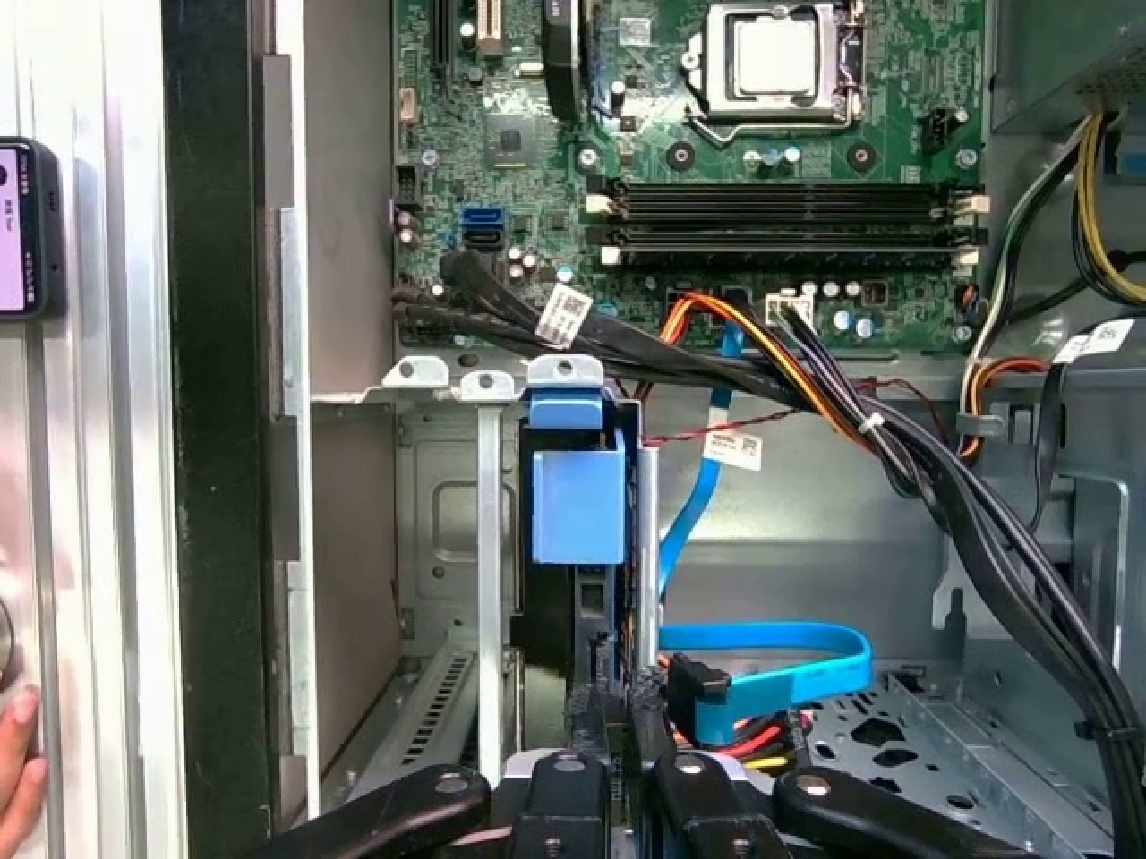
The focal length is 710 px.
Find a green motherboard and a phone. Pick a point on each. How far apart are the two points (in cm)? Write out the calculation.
Green motherboard: at (484, 142), depth ≈ 29.4 cm
Phone: at (33, 287), depth ≈ 30.9 cm
Offset across the image ≈ 20.9 cm
Depth offset = 30.9 − 29.4 = 1.5 cm
Distance = √(offset across the image² + depth offset²) = √(20.9² + 1.5²) = 21.0 cm
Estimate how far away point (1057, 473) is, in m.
0.24
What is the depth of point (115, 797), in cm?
33.8
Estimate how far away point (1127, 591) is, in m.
0.21
